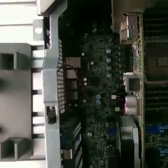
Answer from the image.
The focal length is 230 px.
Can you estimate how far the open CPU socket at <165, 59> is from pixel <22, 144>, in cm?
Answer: 28.8 cm.
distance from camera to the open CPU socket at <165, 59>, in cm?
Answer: 38.7 cm.
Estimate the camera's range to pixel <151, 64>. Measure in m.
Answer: 0.389 m.
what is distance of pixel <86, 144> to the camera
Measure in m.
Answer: 0.406 m.
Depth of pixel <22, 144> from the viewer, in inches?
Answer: 16.4 in.
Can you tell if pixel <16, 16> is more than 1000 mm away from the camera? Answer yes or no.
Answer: No.
